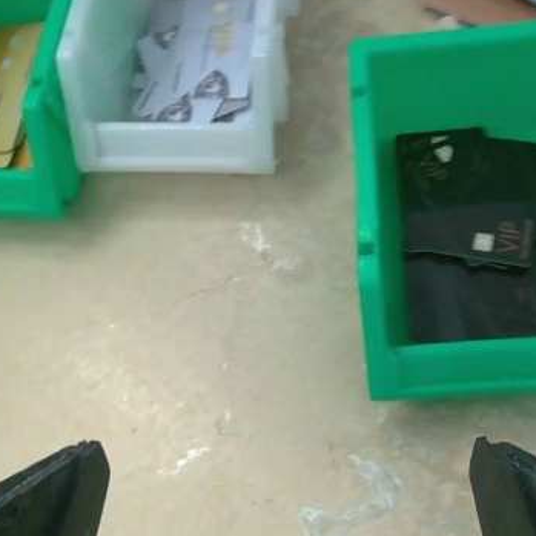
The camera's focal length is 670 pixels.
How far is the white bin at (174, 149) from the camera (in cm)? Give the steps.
Real size ≈ 12.5 cm
Opposite edges: (59, 53), (284, 53)
Size in pixels = 284 − 59 = 225 px
Depth = focal length × real size / size in pixels = 670 × 12.5 / 225 = 37.2 cm
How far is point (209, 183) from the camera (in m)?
0.421
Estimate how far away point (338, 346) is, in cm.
36.9
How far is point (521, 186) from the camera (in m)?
0.375
